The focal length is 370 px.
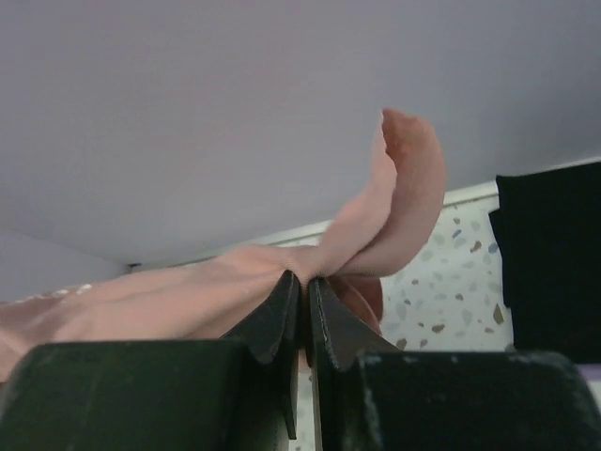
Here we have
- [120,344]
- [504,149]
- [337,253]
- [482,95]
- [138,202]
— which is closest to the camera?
[120,344]

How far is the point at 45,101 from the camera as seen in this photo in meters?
0.393

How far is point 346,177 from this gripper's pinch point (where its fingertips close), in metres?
0.402

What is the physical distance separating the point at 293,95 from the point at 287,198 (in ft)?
0.768

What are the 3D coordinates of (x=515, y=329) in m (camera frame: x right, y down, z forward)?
(0.242, 0.114, 0.427)

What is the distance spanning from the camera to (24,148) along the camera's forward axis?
0.475 metres

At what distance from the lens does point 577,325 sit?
0.394 m

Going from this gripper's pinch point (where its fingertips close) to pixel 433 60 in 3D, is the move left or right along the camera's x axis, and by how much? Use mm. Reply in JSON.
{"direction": "right", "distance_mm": 118}

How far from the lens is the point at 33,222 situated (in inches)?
27.70

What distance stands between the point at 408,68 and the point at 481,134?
6.01 inches

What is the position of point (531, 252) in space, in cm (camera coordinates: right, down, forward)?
(26.8, 2.5, 44.0)

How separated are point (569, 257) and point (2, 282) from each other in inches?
38.55

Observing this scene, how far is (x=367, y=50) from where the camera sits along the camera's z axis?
0.330 m

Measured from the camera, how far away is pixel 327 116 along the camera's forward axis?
41.2 centimetres

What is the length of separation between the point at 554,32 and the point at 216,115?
331 mm

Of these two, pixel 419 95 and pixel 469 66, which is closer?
pixel 469 66

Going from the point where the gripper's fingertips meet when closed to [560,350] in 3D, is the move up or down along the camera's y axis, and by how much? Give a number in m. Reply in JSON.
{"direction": "down", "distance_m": 0.112}

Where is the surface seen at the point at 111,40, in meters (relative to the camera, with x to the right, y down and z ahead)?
(-0.173, -0.167, 0.320)

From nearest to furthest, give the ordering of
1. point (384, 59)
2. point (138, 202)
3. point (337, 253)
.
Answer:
1. point (337, 253)
2. point (384, 59)
3. point (138, 202)

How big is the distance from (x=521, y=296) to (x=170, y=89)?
0.455 m

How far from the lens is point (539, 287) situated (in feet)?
1.396

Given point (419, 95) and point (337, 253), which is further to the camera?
point (419, 95)

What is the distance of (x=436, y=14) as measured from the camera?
297 millimetres

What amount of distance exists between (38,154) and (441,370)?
59.9 cm

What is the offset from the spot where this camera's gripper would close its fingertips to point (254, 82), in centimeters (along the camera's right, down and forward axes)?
(-5.1, -16.6, 21.6)

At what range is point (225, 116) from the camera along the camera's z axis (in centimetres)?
41.5
